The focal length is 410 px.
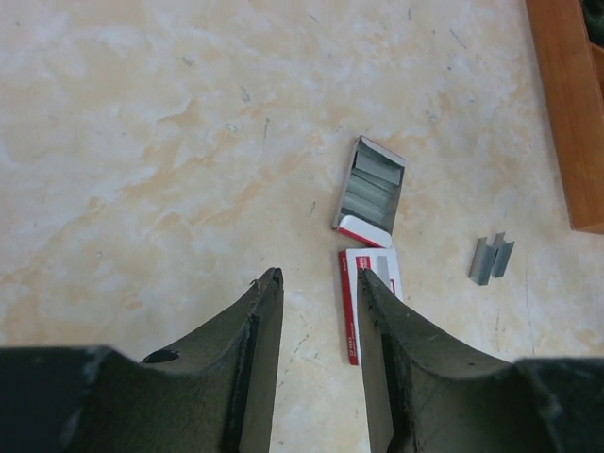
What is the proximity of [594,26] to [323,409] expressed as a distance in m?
0.430

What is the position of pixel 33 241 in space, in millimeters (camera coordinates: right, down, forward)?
(-122, 7, 189)

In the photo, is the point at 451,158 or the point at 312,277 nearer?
the point at 312,277

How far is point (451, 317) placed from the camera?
0.283 m

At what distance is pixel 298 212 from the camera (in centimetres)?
25.1

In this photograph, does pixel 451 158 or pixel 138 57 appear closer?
pixel 138 57

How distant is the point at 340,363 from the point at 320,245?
71mm

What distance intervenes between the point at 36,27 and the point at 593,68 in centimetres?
43.5

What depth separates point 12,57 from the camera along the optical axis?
8.04 inches

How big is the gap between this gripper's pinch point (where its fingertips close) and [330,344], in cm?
10.4

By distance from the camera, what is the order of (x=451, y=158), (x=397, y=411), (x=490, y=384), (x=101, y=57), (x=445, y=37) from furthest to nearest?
1. (x=445, y=37)
2. (x=451, y=158)
3. (x=101, y=57)
4. (x=397, y=411)
5. (x=490, y=384)

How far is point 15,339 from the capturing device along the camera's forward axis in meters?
0.178

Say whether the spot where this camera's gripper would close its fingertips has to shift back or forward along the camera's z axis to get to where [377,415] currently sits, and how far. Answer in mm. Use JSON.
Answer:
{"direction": "back", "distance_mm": 53}

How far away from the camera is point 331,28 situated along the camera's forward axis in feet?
0.984

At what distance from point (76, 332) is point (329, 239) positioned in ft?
0.471

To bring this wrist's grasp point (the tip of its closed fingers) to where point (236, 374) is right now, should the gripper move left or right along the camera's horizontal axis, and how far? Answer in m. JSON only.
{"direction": "left", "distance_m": 0.017}

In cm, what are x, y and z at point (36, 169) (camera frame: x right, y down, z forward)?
(-12.6, -2.7, 19.7)

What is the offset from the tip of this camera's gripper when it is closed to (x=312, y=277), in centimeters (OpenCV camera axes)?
(0.0, 1.1, 9.5)

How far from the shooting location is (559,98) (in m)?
0.390

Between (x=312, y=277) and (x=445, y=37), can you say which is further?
(x=445, y=37)

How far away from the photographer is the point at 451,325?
0.281 metres

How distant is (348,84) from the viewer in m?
0.294

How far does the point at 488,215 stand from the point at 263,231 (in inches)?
7.65

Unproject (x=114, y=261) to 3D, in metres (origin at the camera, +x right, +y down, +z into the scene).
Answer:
(-0.091, 0.017, 0.201)

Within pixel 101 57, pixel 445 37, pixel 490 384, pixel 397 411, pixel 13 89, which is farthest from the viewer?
pixel 445 37

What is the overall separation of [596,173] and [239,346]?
1.297 feet

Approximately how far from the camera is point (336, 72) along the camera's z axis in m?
0.291
